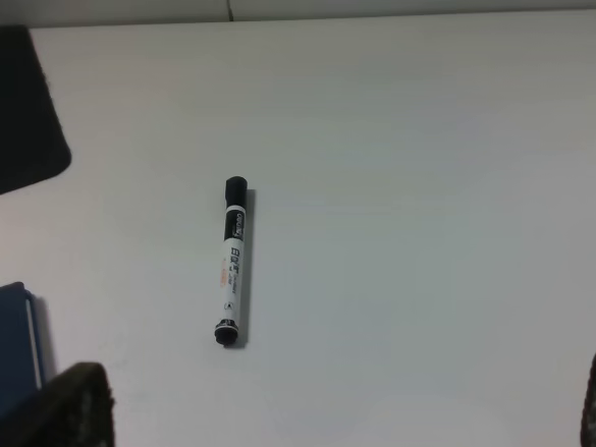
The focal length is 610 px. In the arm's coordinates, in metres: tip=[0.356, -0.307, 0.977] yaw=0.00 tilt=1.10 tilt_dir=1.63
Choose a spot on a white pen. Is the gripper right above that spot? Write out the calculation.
White pen: at (231, 263)
Where the gripper would land: below the picture
Gap right in the picture ≈ -0.092 m
Gap up in the picture ≈ 0.216 m
Picture right, in the arm's axes = (cos(yaw), sin(yaw)) = (cos(0.00), sin(0.00)) = (1.000, 0.000)
Picture up, in the arm's axes = (-sin(yaw), cos(yaw)) = (0.000, 1.000)
Move = gap right × picture right + gap up × picture up = -0.092 × (1.000, 0.000) + 0.216 × (0.000, 1.000) = (-0.092, 0.216) m
New position = tip + move = (0.356, -0.307) + (-0.092, 0.216) = (0.264, -0.091) m
Length of the move = √((-0.092)² + 0.216²) = 0.235 m
Lined up (within 0.02 m)? 0.235 ≥ 0.02, so no
